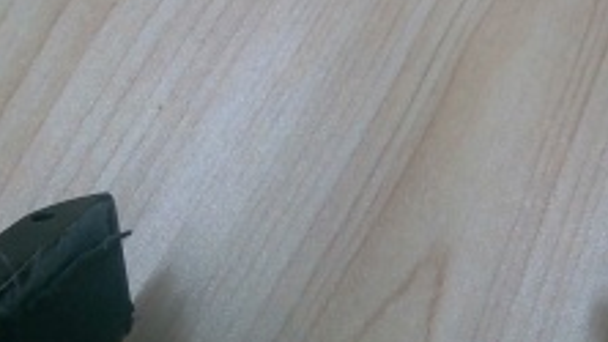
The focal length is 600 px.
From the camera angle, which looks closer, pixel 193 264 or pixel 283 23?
pixel 193 264

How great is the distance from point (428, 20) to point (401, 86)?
18 mm

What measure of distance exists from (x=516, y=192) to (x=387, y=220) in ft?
0.078

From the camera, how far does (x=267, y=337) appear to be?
0.095m

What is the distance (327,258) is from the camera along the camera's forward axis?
10.1cm

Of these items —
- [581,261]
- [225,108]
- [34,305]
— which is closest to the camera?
[34,305]

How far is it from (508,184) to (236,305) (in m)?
0.052

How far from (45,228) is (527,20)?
98 millimetres

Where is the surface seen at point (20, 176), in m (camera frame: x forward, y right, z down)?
(0.113, -0.051, 0.001)

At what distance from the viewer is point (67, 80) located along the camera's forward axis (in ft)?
0.404

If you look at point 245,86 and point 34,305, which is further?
point 245,86

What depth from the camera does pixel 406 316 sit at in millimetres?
95

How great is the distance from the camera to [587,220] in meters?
0.100

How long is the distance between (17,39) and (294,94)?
0.058 meters

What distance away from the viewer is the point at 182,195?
0.109 meters

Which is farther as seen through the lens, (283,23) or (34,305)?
(283,23)

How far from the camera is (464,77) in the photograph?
0.117 meters

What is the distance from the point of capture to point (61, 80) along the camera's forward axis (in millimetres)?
123

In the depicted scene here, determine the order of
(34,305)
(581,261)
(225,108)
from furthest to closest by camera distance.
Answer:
(225,108)
(581,261)
(34,305)

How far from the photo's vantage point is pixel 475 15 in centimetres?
12.4

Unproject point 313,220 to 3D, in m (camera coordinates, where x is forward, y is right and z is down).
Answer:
(0.105, 0.002, 0.009)

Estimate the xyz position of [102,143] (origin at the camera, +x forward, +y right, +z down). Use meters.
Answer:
(0.115, -0.037, -0.005)
